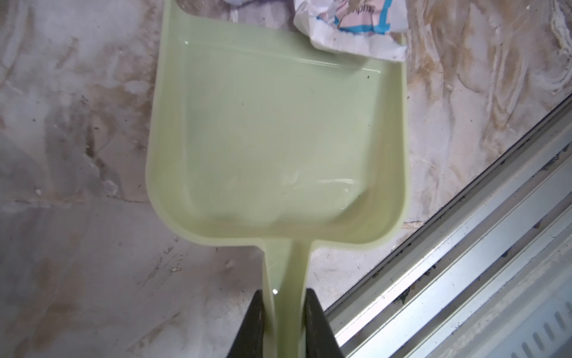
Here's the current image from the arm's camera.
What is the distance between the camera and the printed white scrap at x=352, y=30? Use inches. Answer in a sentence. The z-distance from the camera to the printed white scrap at x=352, y=30 is 4.6in.
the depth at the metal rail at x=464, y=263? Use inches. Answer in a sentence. The metal rail at x=464, y=263 lies at roughly 5.6in from the camera.
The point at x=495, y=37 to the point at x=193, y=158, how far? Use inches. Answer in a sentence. The straight-line distance between the point at x=495, y=37 and the point at x=193, y=158 is 8.2in.
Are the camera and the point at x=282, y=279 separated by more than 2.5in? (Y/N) Y
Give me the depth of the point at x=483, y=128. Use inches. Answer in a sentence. The camera sees the point at x=483, y=128 at a depth of 5.4in.
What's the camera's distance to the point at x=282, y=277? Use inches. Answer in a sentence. In this image, the depth of the point at x=282, y=277 is roughly 3.5in.
